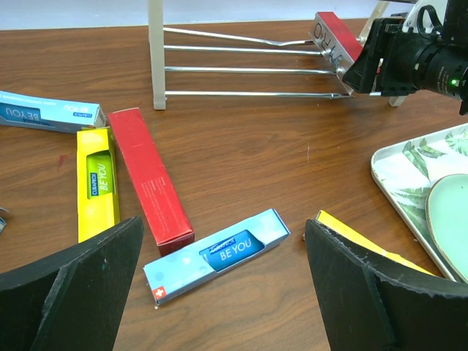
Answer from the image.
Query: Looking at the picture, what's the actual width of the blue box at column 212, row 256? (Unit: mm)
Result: About 43 millimetres.
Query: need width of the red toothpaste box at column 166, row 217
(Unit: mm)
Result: It's about 39 millimetres across.
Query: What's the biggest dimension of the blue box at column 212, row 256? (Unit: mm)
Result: That's around 159 millimetres.
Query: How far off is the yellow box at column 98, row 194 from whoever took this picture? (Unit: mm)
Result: About 319 millimetres.
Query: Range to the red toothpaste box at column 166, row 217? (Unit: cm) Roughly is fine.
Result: Roughly 30 centimetres.
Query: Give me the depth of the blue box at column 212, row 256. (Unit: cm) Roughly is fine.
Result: 31 centimetres, roughly.
